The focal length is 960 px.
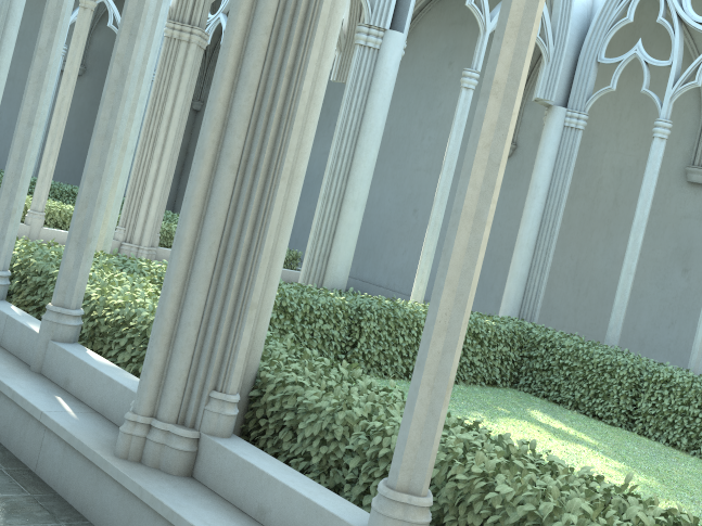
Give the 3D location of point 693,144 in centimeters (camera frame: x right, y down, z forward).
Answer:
(621, -213, 1706)

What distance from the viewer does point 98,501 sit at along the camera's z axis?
504cm

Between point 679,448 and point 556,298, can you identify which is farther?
point 556,298

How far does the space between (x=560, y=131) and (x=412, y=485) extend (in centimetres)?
1073

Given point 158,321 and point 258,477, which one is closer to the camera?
point 258,477

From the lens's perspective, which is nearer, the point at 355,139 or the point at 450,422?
the point at 450,422

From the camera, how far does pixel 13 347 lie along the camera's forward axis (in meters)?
6.77

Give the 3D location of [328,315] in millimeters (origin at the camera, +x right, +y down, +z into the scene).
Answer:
(-243, 561, 10505)

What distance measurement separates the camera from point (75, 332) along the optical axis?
646cm

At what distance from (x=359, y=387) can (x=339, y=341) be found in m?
5.14

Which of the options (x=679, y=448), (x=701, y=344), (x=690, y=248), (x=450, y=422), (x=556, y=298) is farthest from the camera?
(x=556, y=298)

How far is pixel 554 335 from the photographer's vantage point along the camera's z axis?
12.6m

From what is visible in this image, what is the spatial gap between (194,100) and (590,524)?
27.1 m

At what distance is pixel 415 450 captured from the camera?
393cm

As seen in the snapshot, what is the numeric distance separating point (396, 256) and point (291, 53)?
1751cm

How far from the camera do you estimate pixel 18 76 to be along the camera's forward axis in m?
26.1

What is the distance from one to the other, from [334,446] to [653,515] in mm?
1549

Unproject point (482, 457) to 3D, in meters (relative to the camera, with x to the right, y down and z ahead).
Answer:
(0.57, 0.84, 4.20)

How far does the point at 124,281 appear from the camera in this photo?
7693 mm

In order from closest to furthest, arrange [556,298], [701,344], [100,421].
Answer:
[100,421] < [701,344] < [556,298]

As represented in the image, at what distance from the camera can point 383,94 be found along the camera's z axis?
1133cm

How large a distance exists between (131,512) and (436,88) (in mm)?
18380

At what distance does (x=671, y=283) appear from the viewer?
1704 centimetres
